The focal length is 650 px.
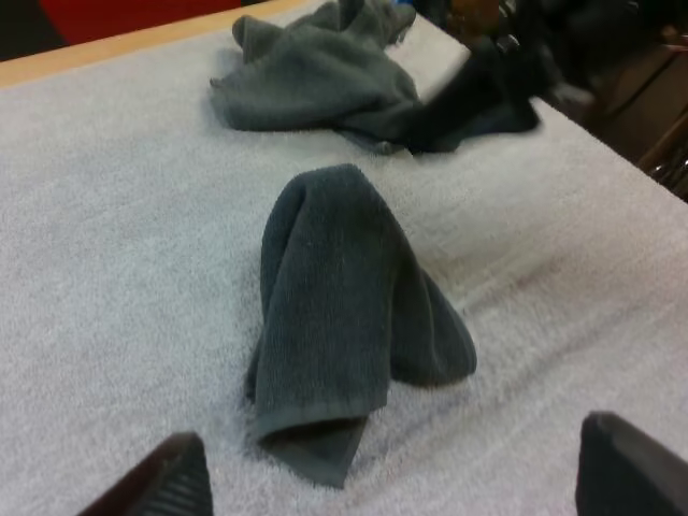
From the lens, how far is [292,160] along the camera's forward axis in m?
0.60

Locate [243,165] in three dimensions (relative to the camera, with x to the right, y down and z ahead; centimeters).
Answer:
(-10.3, -9.4, 58.9)

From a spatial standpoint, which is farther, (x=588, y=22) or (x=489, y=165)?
(x=489, y=165)

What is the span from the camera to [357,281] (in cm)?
39.9

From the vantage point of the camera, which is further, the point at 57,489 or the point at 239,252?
the point at 239,252

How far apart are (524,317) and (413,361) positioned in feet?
0.40

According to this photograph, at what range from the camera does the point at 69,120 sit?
58.8 cm

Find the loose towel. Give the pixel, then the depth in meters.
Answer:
[338,312], 0.396 meters

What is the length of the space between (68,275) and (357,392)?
9.27 inches

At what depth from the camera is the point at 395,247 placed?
1.355 ft

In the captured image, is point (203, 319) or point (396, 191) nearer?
point (203, 319)

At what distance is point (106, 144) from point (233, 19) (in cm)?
25.7

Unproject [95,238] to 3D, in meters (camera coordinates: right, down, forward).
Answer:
(-0.201, -0.024, 0.505)

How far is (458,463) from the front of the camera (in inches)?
16.87

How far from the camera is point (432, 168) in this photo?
630mm

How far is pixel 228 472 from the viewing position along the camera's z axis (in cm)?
40.1

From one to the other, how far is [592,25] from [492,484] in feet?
0.92

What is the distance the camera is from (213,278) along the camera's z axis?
0.50 meters
